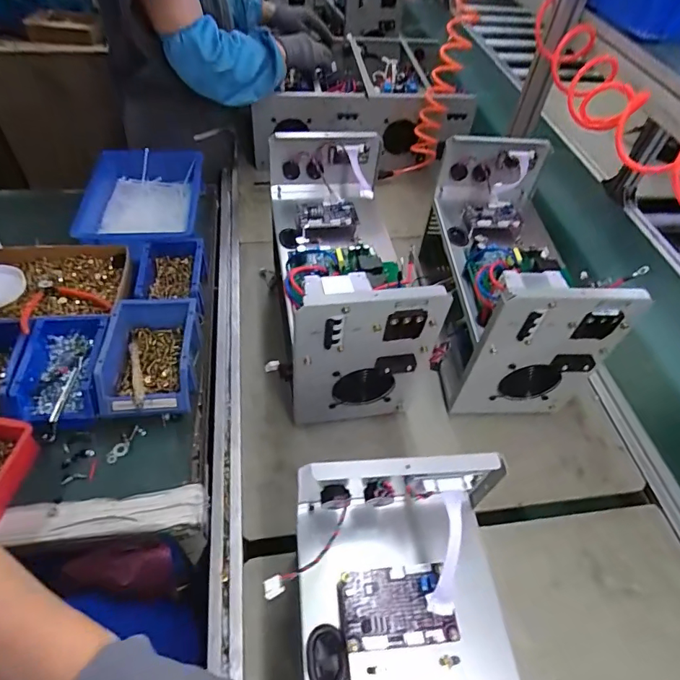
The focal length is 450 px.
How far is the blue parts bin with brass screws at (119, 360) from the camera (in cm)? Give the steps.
Opposite edges: (147, 300), (147, 415)
Real size ≈ 17.5 cm
Size in pixels = 415 − 300 = 115 px
Distance from the camera = focal length × real size / size in pixels = 450 × 17.5 / 115 = 68.5 cm
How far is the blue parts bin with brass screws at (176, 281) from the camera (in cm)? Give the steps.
Opposite edges: (132, 295), (210, 295)
Real size ≈ 13.5 cm
Size in pixels = 210 − 132 = 78 px
Distance from the camera = focal length × real size / size in pixels = 450 × 13.5 / 78 = 77.9 cm
